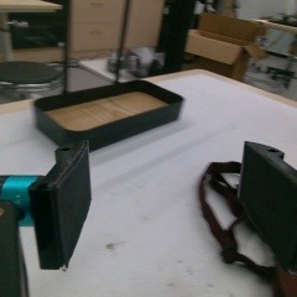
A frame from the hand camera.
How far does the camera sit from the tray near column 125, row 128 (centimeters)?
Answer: The camera is 32.1 cm from the tray near column 125, row 128.
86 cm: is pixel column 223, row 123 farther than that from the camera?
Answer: No.
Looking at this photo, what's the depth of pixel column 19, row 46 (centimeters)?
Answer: Maybe 241.8 cm.
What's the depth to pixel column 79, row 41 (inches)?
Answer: That's 109.6 in.
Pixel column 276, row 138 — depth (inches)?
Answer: The camera is 15.8 in from pixel column 276, row 138.
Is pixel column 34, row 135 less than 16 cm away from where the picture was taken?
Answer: No.
